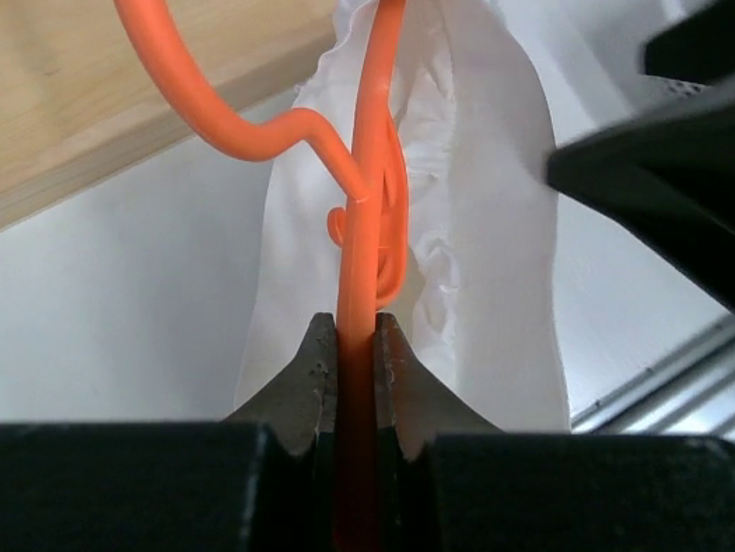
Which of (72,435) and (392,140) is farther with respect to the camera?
(392,140)

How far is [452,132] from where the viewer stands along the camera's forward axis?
195 millimetres

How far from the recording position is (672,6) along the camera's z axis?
16.08 inches

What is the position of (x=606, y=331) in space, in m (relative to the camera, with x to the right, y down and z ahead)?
(0.202, 0.046, 0.460)

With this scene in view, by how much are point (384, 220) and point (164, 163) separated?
33.4 cm

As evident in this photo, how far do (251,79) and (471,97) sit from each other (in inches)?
10.96

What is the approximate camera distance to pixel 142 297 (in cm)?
41.6

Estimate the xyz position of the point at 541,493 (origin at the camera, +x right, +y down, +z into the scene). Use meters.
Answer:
(0.010, 0.012, 0.031)

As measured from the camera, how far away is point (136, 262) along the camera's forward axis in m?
0.421

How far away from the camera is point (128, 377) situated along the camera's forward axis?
0.405m

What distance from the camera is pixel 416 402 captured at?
0.086 meters

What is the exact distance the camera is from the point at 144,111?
0.391 meters

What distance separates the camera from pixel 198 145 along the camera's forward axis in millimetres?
443

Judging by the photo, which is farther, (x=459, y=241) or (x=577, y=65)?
(x=577, y=65)

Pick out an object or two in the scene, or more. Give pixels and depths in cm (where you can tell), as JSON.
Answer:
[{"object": "orange hanger", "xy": [364, 199]}, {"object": "white skirt", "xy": [473, 229], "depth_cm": 19.7}]

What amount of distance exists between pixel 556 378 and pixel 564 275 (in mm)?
294

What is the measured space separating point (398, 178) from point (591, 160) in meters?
0.062

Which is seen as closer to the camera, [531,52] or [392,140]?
[392,140]
